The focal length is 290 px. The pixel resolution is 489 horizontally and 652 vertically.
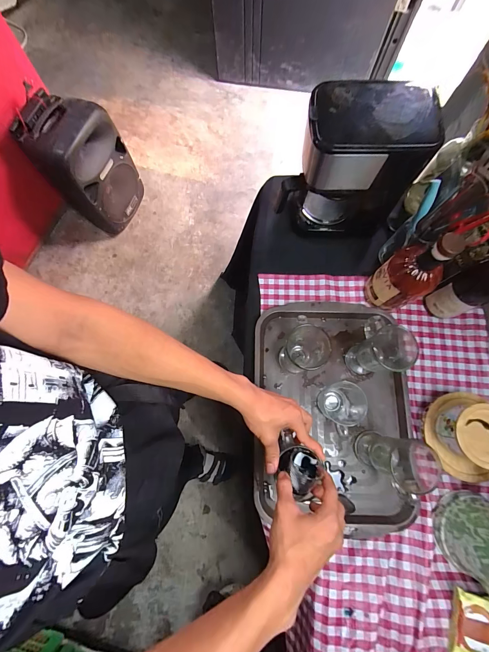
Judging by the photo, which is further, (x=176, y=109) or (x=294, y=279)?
(x=176, y=109)

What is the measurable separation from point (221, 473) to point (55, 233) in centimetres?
129.0

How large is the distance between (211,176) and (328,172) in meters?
1.15

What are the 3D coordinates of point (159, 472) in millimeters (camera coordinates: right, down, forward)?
(-111, 192, 373)

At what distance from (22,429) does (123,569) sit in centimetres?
25.5

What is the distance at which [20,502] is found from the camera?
0.23 meters

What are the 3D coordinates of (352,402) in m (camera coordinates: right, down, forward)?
(0.213, 0.151, 0.565)

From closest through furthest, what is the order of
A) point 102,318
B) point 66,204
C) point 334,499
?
point 102,318, point 334,499, point 66,204

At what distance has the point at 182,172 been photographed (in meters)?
1.45

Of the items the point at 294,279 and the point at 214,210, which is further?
the point at 214,210

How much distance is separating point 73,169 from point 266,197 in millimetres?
749

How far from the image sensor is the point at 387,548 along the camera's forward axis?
0.50 metres

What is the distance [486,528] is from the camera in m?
0.43

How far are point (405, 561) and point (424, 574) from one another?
30 millimetres

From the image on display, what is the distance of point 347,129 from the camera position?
0.43 m

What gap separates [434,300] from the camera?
59.1 cm

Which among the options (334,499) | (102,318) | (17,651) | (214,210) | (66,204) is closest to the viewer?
(102,318)

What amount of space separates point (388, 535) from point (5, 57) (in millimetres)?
1517

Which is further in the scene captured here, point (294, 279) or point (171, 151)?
point (171, 151)

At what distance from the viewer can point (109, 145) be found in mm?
1073

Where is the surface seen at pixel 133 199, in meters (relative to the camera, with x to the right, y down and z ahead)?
(-0.515, -0.587, 1.324)

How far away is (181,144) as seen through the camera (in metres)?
1.49

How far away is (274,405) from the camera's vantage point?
0.40 metres
